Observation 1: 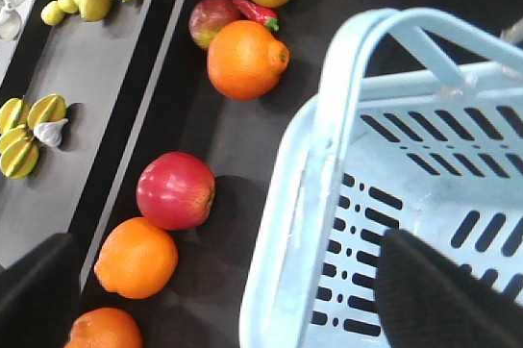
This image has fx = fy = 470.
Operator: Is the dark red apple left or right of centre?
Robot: Left.
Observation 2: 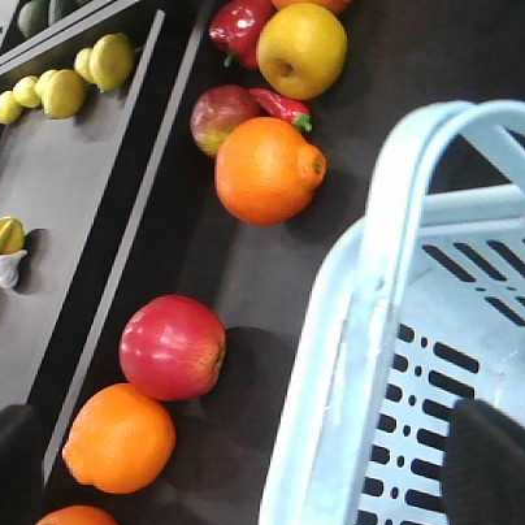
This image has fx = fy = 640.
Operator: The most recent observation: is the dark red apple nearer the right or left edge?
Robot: Left.
